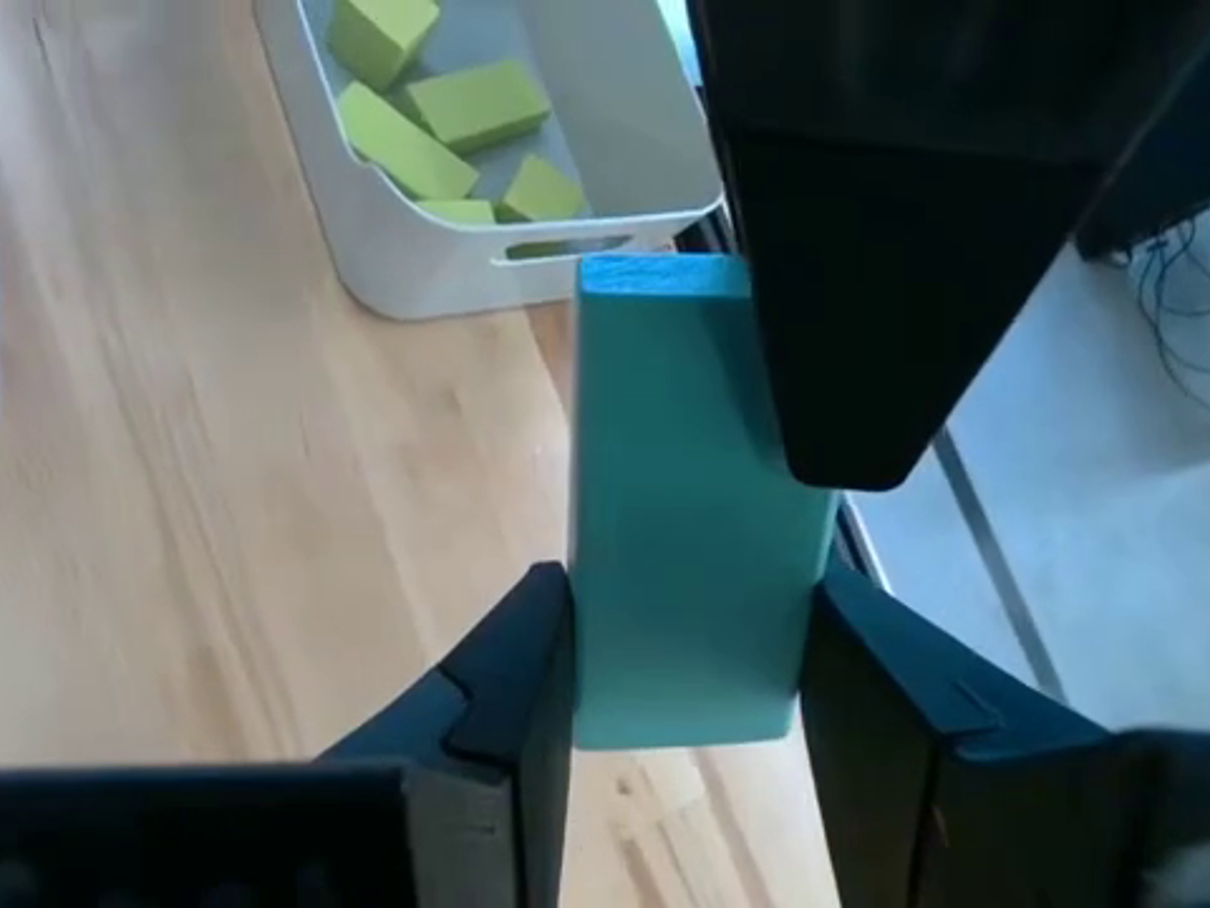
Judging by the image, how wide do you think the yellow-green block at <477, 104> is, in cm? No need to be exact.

3

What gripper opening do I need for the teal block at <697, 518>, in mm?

28

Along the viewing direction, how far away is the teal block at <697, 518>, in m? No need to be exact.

0.09

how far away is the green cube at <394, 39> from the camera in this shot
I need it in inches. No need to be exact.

13

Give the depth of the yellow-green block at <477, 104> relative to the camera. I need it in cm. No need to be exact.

35

